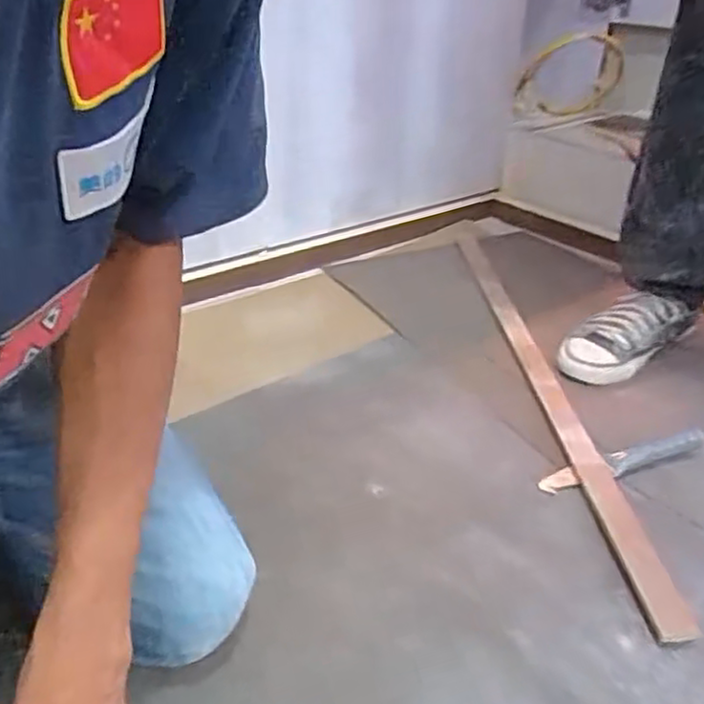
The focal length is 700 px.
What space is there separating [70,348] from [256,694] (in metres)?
0.317

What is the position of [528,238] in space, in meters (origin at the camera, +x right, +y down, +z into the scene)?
(0.403, -0.259, 1.588)

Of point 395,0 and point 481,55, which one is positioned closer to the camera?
point 395,0

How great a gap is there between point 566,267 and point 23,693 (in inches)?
54.31

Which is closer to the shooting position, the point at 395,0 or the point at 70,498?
the point at 70,498

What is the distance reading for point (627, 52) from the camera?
151.3 cm

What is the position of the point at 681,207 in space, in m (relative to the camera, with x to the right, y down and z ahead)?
(0.424, -0.186, 0.898)

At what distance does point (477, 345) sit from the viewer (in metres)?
1.035

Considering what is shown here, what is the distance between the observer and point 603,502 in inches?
28.86

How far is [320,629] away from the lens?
0.596 metres

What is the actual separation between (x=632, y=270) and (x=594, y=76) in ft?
2.723

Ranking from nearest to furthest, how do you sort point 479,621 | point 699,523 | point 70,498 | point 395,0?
1. point 70,498
2. point 479,621
3. point 699,523
4. point 395,0

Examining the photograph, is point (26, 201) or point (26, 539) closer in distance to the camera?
point (26, 201)

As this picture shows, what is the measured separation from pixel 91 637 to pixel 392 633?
1.002ft

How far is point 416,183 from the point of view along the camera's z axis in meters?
1.318

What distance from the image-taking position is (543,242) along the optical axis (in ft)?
5.137

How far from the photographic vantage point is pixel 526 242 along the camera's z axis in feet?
5.225

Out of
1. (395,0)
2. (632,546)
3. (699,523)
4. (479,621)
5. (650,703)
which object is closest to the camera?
(650,703)

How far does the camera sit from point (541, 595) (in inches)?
24.88

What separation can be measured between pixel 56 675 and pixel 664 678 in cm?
46.7

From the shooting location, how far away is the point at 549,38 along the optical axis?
161.5cm

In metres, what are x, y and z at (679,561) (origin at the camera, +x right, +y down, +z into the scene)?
(0.322, 0.205, 0.692)

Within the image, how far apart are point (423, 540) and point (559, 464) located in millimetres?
210
